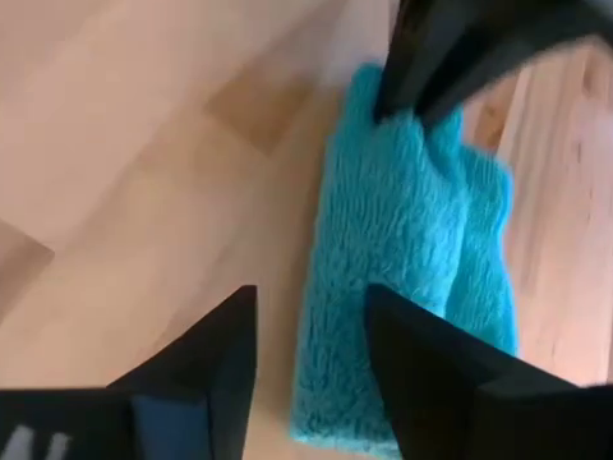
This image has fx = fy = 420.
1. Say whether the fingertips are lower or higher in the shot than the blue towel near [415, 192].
lower
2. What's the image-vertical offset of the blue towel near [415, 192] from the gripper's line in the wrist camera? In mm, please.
up 21
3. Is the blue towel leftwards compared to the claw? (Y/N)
N
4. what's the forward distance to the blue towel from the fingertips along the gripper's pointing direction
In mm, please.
32
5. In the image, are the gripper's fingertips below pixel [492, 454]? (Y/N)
N
